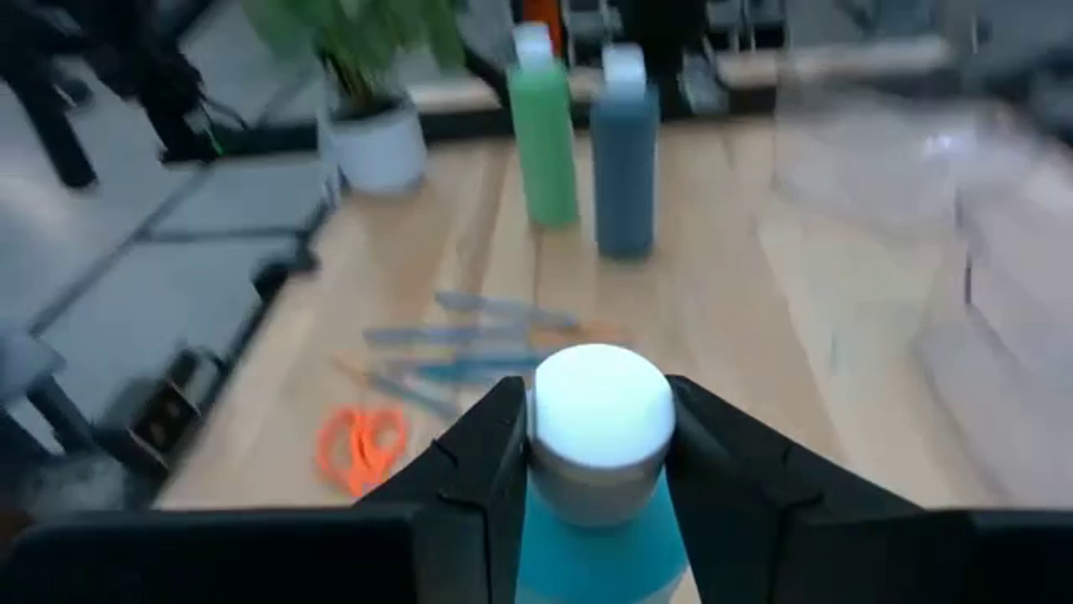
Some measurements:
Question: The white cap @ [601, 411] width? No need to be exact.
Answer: 1 inch

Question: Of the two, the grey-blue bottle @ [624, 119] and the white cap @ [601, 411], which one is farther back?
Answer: The grey-blue bottle

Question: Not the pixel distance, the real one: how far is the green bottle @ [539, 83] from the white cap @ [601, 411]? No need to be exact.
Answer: 15 inches

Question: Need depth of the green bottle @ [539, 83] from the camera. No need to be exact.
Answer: 17 inches

